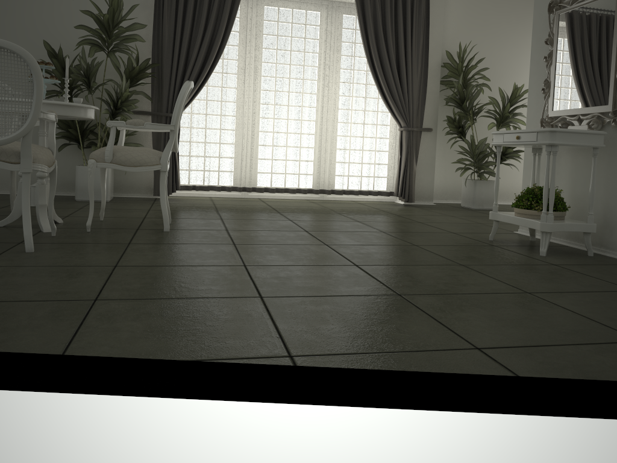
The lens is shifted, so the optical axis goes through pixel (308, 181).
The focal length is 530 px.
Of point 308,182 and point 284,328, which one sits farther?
point 308,182

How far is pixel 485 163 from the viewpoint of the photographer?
636 cm

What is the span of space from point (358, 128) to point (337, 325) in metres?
4.89

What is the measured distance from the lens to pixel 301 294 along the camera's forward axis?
2.17 m

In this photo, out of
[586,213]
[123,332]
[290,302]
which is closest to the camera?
[123,332]

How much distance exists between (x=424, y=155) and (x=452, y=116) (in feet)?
2.64

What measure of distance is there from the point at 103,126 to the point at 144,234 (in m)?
2.61

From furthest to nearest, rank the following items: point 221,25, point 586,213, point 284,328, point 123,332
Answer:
1. point 221,25
2. point 586,213
3. point 284,328
4. point 123,332

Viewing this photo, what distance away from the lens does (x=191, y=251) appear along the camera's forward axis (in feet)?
9.81

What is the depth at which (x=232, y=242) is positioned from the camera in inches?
131

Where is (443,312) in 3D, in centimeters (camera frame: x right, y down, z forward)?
(51, 50, 201)

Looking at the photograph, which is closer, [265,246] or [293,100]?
[265,246]

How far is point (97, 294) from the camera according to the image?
6.68 feet

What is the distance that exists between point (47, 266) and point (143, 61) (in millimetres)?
3657

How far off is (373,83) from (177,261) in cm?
439

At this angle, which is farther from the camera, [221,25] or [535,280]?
[221,25]

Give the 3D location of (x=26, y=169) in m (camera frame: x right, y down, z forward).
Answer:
(-1.46, -0.06, 2.75)

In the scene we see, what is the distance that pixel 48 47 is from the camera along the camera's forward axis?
5.29 m

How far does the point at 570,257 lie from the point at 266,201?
3590 mm

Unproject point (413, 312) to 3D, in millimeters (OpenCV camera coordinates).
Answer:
(391, 491, 1987)

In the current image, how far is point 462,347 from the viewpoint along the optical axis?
1638mm

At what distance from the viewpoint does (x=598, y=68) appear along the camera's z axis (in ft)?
11.7

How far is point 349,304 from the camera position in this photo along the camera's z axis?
205cm
